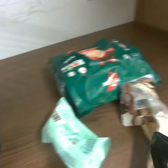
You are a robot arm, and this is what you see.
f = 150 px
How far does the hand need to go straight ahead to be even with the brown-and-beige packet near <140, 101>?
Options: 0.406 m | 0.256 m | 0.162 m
0.162 m
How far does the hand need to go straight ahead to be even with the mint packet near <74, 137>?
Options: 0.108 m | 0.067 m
0.108 m
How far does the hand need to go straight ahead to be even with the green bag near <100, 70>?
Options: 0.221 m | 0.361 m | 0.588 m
0.221 m
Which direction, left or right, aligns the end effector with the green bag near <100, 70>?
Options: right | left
right
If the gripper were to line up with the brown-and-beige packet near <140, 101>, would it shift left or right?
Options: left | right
right
